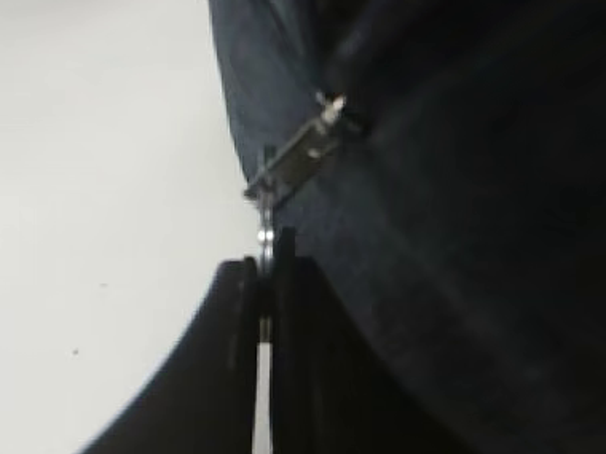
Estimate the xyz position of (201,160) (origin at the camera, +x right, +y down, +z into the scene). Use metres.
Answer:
(-0.025, -0.017, 0.192)

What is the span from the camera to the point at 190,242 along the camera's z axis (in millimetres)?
185

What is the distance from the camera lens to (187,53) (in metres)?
0.204

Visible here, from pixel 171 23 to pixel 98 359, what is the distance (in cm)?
9.1

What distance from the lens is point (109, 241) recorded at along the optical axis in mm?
184

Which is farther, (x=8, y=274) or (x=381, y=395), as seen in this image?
(x=8, y=274)

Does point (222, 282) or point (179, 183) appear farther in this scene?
point (179, 183)

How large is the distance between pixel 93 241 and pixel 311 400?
114mm

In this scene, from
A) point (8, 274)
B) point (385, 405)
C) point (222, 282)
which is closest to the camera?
point (385, 405)

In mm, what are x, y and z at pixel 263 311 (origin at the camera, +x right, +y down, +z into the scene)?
(-5, 11, 107)

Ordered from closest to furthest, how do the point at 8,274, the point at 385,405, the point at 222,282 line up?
the point at 385,405 < the point at 222,282 < the point at 8,274

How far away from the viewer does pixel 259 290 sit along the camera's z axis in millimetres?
107

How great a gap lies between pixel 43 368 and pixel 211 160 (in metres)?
0.061

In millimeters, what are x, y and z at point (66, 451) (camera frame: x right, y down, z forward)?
(-49, 47, 168)

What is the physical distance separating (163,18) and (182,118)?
0.106ft

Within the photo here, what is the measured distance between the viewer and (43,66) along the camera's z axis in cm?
20.1

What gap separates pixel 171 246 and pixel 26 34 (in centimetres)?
7.4

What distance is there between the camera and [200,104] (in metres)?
0.198

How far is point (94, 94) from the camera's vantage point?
198 mm

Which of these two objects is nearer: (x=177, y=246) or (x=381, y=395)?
(x=381, y=395)

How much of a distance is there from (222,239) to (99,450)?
0.113 metres

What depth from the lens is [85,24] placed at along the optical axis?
0.206 m

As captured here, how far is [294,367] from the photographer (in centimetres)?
9.1
